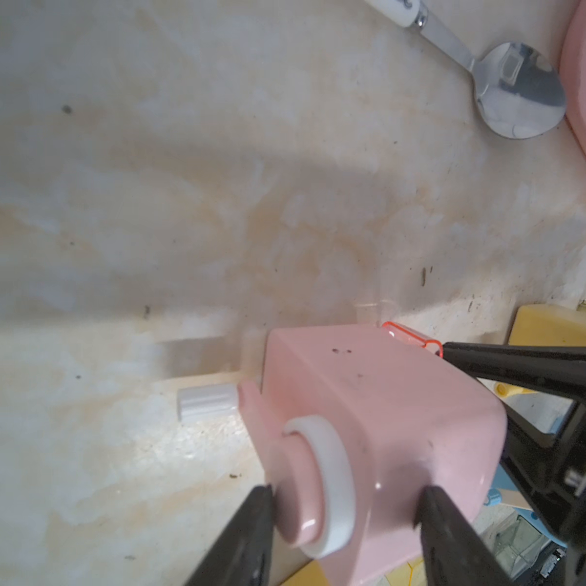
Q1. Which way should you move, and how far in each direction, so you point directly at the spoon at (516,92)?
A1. Approximately 8.8 cm right and 10.1 cm up.

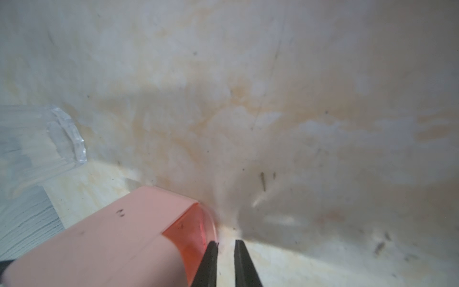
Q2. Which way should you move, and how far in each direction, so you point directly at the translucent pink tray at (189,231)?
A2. Approximately 2.4 cm left and 0.1 cm up.

